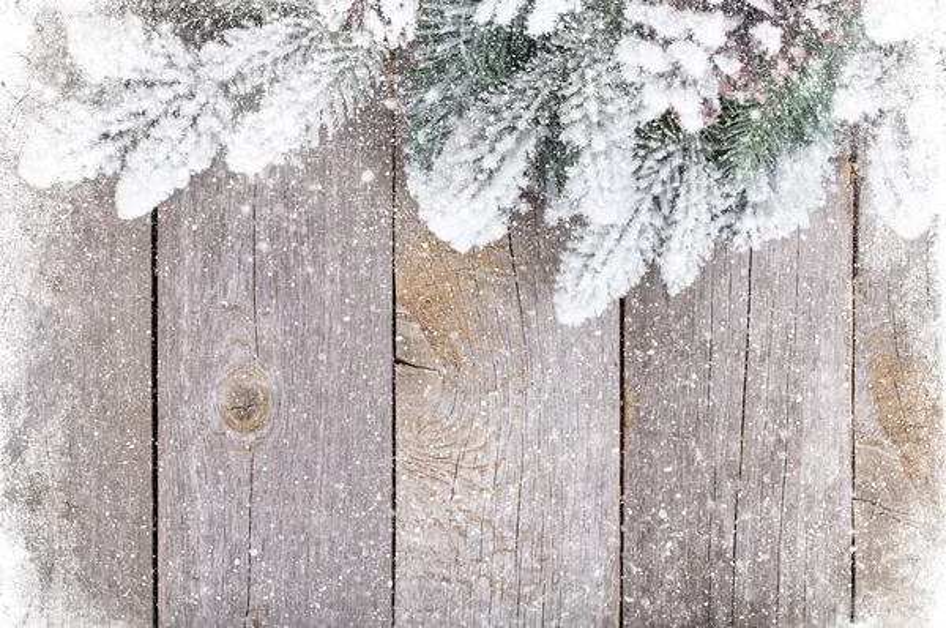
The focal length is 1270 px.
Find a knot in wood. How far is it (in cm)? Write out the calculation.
Pixel: (246, 398)
Opposite edges: (243, 433), (248, 363)
Size in the image = √((248 − 243)² + (433 − 363)²) = 70 px
Real size ≈ 3.0 cm
Depth = focal length × real size ÷ size in the image = 1270 × 3.0 ÷ 70 = 54.4 cm
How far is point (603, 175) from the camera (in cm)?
49.9
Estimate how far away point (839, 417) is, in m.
0.56
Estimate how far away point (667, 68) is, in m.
0.48
